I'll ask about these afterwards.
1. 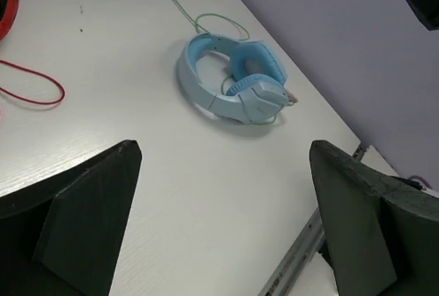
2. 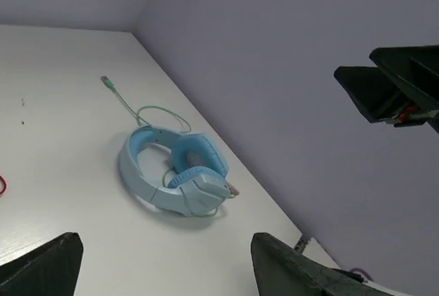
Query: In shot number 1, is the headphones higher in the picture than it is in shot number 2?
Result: Yes.
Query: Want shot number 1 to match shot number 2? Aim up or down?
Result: Up.
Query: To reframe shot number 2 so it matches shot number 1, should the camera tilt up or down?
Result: Down.
